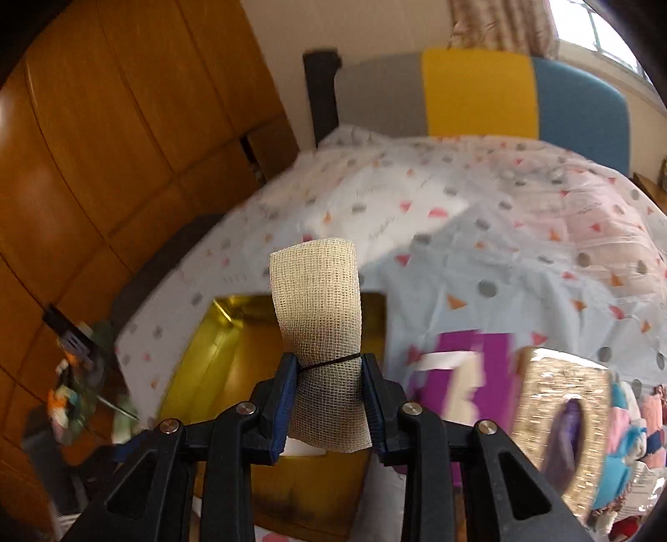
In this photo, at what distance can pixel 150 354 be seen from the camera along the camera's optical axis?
0.42 meters

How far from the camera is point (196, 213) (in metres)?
0.99

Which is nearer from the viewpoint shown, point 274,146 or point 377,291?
point 377,291

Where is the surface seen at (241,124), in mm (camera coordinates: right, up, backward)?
(-429, 825, -1021)

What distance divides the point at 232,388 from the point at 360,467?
0.667ft

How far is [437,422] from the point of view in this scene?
6.6 centimetres

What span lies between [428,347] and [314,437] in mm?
218

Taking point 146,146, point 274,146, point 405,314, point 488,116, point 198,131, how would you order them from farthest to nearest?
point 274,146, point 198,131, point 146,146, point 488,116, point 405,314

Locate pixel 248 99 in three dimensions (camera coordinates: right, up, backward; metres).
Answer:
(-0.404, 0.979, -0.993)

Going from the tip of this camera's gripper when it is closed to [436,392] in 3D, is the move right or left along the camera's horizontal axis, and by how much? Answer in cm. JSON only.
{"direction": "right", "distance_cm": 6.6}

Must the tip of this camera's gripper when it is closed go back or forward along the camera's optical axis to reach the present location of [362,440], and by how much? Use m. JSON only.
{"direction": "back", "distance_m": 0.027}

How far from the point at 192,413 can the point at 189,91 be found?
3.951 ft

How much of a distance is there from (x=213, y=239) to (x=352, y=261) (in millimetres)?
634

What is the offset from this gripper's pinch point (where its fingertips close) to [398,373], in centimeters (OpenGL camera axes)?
(8.0, -5.7, -14.4)

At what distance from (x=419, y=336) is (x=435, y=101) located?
2.523 ft

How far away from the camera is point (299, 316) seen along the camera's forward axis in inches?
4.73

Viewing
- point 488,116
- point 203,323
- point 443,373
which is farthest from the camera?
point 488,116

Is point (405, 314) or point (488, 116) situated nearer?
point (405, 314)

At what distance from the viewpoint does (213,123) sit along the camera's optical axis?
90.1cm

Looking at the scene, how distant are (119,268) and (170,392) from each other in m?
0.77

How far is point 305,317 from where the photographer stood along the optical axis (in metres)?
0.12

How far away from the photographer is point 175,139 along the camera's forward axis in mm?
789

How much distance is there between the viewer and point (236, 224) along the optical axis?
660 millimetres

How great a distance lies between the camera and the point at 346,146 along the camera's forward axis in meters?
0.84

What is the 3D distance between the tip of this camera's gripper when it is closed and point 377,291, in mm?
174

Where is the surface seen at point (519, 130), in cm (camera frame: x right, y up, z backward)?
(57.3, 48.2, -48.7)
